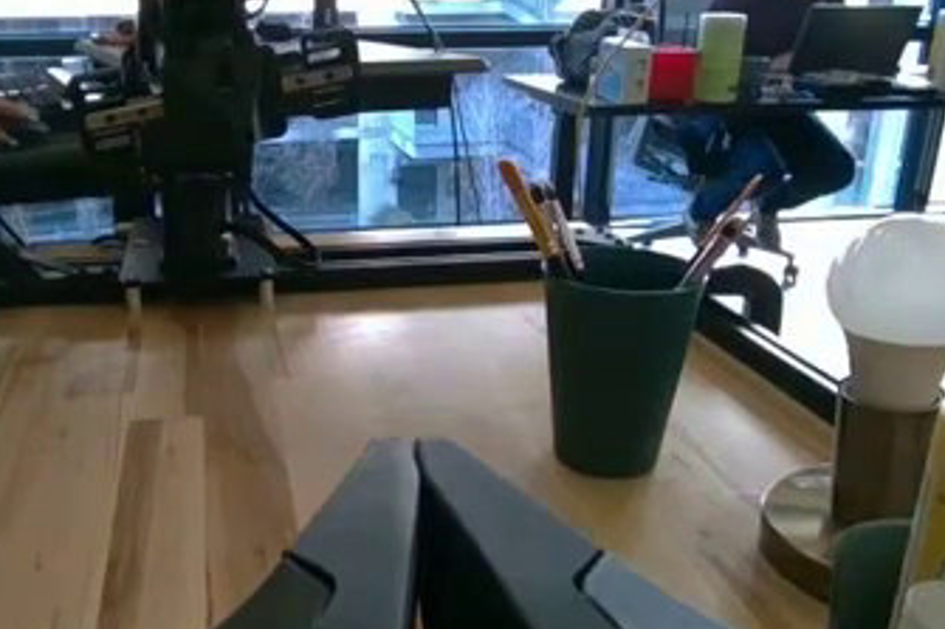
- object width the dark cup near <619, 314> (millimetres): 65
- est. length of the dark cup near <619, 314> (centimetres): 12.0
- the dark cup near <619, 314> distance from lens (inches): 17.2
